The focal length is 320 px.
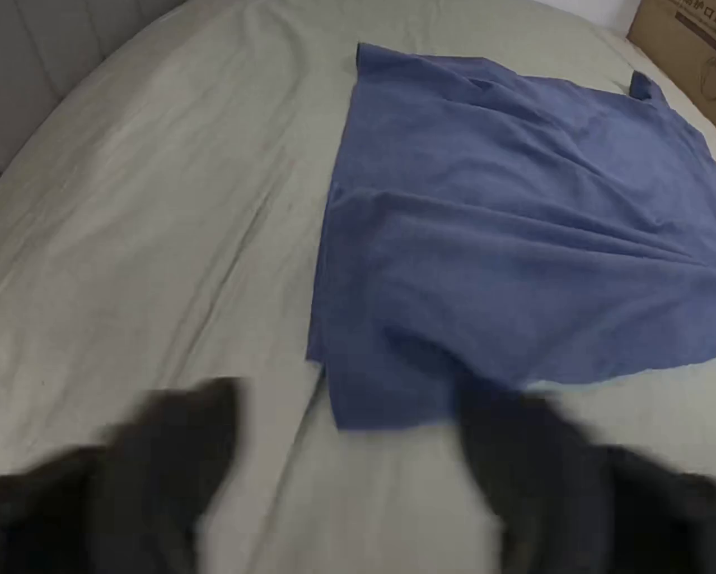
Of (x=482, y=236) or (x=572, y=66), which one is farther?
(x=572, y=66)

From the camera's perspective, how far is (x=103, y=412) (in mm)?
140

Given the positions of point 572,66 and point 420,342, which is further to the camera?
point 572,66

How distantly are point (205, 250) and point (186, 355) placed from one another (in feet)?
0.22

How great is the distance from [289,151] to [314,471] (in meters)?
0.22

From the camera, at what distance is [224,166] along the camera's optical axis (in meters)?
0.22

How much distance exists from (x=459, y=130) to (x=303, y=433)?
246 millimetres

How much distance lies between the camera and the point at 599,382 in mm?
160

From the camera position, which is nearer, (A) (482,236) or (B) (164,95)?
(A) (482,236)

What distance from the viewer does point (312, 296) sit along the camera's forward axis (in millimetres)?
178

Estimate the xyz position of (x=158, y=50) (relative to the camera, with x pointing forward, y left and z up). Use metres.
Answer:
(0.338, 0.316, 0.363)

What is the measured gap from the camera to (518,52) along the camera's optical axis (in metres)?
0.35

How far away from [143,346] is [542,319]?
0.777 ft

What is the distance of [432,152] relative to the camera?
22.4cm

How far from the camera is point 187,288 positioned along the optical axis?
17.7 centimetres

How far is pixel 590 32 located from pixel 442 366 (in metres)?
0.97

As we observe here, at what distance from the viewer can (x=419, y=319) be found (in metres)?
0.17

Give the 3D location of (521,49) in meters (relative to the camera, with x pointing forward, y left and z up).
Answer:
(0.356, -0.260, 0.357)

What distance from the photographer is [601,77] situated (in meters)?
0.35

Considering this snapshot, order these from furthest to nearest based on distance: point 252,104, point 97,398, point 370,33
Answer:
point 370,33 > point 252,104 > point 97,398

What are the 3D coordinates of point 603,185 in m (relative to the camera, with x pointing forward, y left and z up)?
(0.210, -0.211, 0.079)

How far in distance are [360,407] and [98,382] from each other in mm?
158

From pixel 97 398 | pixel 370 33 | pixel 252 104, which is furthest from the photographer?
pixel 370 33
